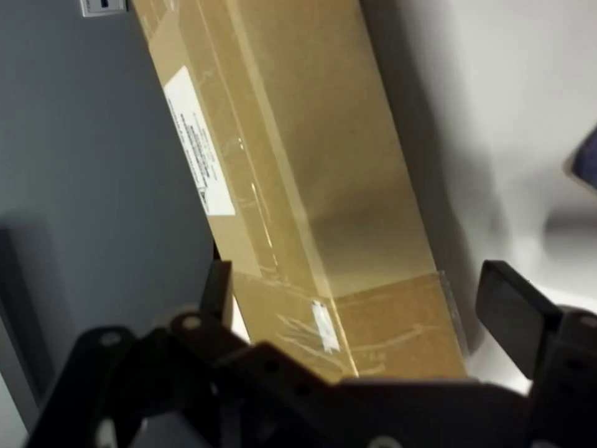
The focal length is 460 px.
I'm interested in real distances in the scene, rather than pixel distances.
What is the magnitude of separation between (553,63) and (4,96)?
1.294m

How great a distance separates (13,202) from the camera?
125.4 centimetres

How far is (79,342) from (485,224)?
0.156 m

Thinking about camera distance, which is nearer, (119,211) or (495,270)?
(495,270)

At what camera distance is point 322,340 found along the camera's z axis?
185 millimetres

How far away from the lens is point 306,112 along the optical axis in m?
0.159

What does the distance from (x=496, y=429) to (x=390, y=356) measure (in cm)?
8.9

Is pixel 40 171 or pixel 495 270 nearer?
pixel 495 270

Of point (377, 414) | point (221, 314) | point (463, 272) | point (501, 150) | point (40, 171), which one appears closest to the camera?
point (377, 414)

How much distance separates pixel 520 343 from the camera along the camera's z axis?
5.43 inches

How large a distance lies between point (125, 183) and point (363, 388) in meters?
1.483

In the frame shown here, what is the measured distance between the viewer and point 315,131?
0.160m

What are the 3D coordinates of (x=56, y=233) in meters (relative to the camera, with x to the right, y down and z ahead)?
(-0.758, 0.028, 1.385)

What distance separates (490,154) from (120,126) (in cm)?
134.8

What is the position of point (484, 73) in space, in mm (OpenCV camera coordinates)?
(66, -53, 167)

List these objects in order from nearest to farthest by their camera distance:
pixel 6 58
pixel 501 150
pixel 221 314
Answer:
pixel 221 314 < pixel 501 150 < pixel 6 58

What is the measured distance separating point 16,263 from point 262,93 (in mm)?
1480

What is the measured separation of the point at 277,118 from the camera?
156 millimetres

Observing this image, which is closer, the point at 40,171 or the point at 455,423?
the point at 455,423

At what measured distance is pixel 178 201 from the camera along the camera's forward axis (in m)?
1.632

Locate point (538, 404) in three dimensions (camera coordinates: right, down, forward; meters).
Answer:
(0.041, 0.031, 0.081)

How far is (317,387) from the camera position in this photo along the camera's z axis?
3.38 inches

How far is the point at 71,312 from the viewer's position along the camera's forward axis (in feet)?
5.196
